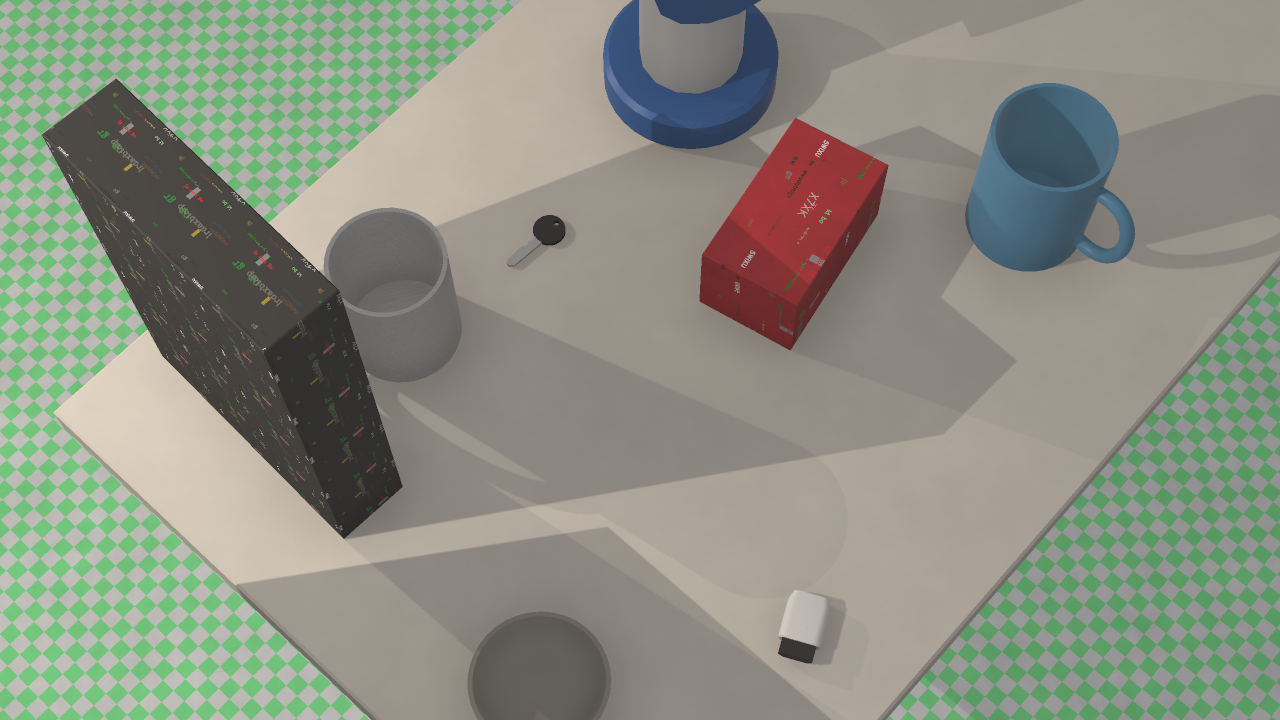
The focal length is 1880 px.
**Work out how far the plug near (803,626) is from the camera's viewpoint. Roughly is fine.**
I'd say 117 cm.

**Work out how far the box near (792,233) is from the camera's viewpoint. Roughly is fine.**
I'd say 122 cm.

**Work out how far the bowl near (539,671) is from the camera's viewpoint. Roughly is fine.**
I'd say 116 cm.

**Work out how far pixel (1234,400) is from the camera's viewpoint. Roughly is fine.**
I'd say 206 cm.

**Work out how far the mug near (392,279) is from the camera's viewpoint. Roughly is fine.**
I'd say 128 cm.

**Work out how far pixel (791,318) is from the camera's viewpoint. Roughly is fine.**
I'd say 122 cm.

